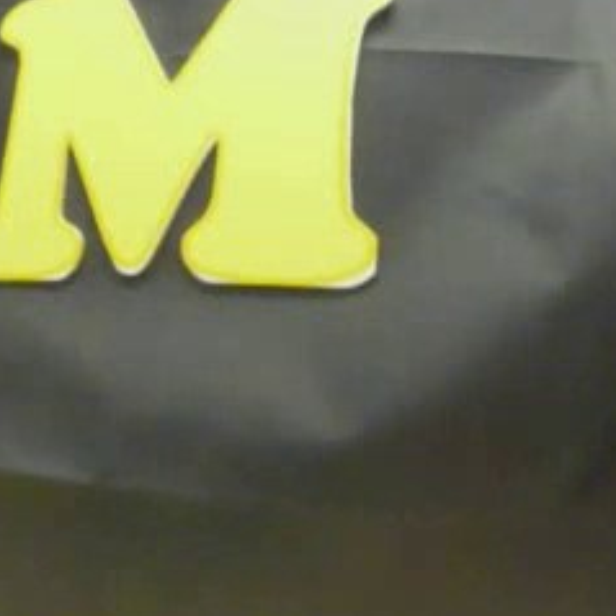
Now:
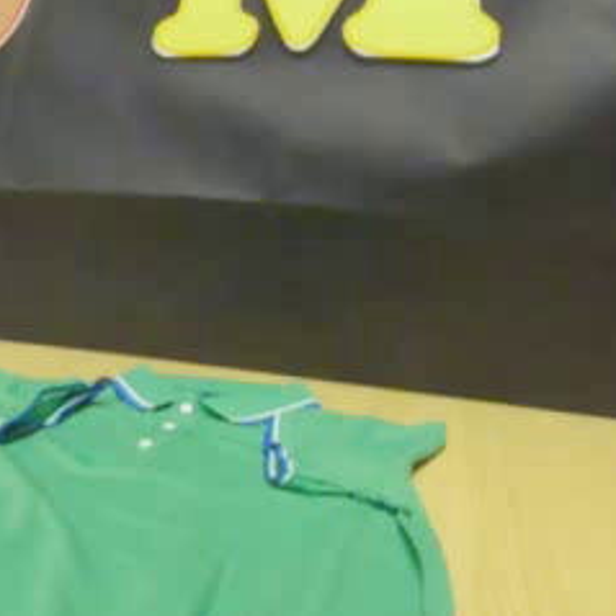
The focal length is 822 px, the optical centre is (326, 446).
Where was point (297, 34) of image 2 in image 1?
[128, 252]
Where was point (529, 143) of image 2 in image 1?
[416, 404]
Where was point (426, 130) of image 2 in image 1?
[286, 388]
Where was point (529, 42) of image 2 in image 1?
[417, 254]
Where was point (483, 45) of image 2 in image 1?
[355, 263]
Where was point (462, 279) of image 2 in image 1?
[340, 569]
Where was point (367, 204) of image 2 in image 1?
[215, 482]
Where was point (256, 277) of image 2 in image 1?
[94, 562]
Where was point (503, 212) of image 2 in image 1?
[387, 488]
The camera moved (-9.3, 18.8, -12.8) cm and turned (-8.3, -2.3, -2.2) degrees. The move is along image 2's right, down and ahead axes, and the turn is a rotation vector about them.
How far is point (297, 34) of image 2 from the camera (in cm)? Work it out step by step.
In image 1: (128, 252)
Lens distortion: too large to triangulate
Depth by eye ≈ 69.0 cm
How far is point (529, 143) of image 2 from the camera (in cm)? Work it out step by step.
In image 1: (416, 404)
Lens distortion: too large to triangulate
Depth by eye ≈ 66.0 cm
